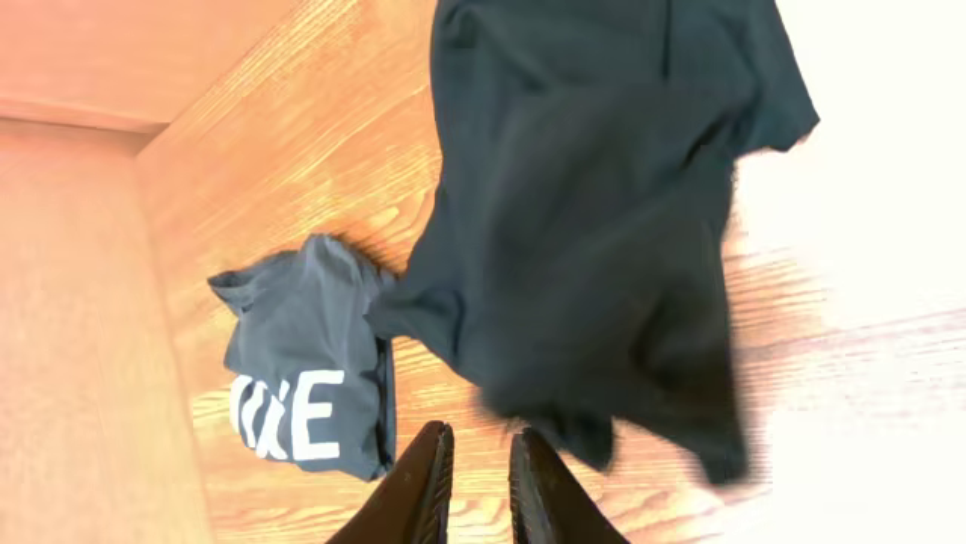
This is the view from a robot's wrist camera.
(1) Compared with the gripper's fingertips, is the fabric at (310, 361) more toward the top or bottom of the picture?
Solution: Top.
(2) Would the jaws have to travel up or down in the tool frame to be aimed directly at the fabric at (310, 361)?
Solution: Down.
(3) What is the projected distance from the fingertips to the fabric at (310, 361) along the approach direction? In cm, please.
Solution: Approximately 33.2cm.
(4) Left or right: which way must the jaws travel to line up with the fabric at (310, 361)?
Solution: Left.
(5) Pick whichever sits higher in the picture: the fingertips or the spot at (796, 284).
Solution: The spot at (796, 284).
